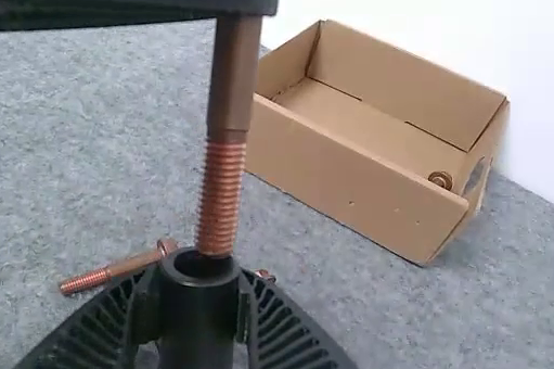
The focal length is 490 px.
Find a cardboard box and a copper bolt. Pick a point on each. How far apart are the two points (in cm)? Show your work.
Cardboard box: pixel (359, 118), depth ≈ 49.4 cm
Copper bolt: pixel (97, 277), depth ≈ 29.6 cm
Gap in the image plane ≈ 24.6 cm
Depth gap = 49.4 − 29.6 = 19.8 cm
Distance = √(gap in the image plane² + depth gap²) = √(24.6² + 19.8²) = 31.6 cm
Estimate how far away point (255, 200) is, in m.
0.381
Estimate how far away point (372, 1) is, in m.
0.490
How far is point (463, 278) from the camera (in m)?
0.366
